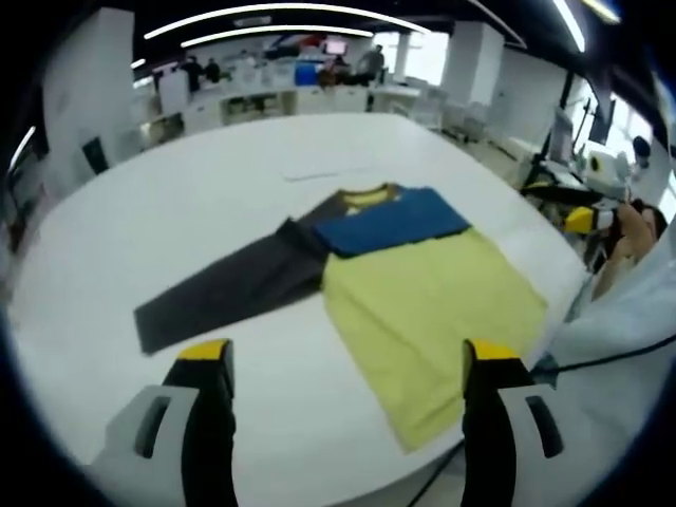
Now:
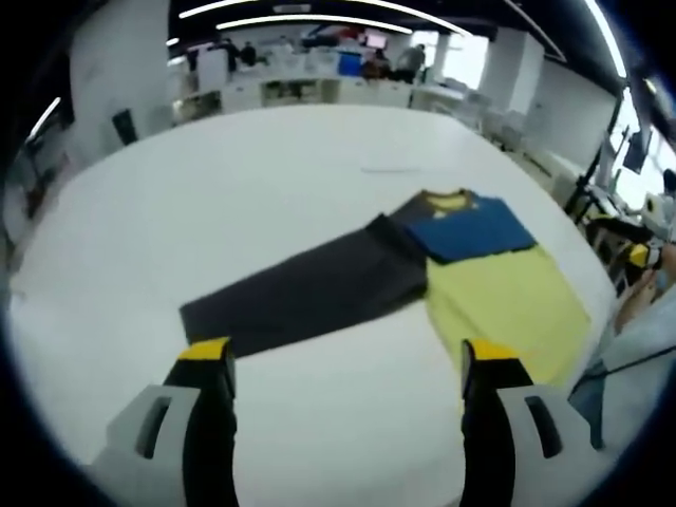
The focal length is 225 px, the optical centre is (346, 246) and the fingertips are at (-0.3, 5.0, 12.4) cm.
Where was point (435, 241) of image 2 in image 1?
[341, 237]
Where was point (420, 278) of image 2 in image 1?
[314, 274]
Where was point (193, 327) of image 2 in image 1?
[144, 329]
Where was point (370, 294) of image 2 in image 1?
[267, 292]
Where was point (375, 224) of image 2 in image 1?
[285, 228]
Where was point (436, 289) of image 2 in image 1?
[333, 283]
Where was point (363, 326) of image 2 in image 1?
[260, 319]
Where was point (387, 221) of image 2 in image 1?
[295, 224]
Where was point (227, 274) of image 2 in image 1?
[169, 279]
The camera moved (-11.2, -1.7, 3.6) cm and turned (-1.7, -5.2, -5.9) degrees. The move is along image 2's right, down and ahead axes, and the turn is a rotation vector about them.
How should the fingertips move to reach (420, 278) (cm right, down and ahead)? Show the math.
Match in image 1: (314, 274)
Lens distortion: small
With the camera's turn undone = (314, 274) rotated by (1.7, 5.2, 5.9) degrees = (332, 265)
Disparity in x = 332 - 420 = -88 px
Pixels from centre = 332 - 346 = -14 px
Depth = (focal length * move right - pixels from centre * move ahead) / disparity = (225 * (-11.2) - (-14) * 3.6) / (-88) = (-2520 - (-50.4)) / (-88) = -2469.6 / (-88) = 28.1 cm
Right of the camera ~ 9.7 cm
Down from the camera ~ 4.1 cm
From the fingertips = (right, down, depth) - fingertips = (9.7, 4.1, 28.1) - (-0.3, 5.0, 12.4) = (10.0, -0.9, 15.7) cm
Between the fingers? no
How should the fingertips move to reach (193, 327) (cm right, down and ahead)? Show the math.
Match in image 1: (144, 329)
Lens distortion: too large to triangulate
Estimated depth ~ 21.0 cm
Right of the camera ~ -18.3 cm
Down from the camera ~ 9.7 cm
From the fingertips = (right, down, depth) - fingertips = (-18.3, 9.7, 21.0) - (-0.3, 5.0, 12.4) = (-18.0, 4.7, 8.6) cm
Between the fingers? no
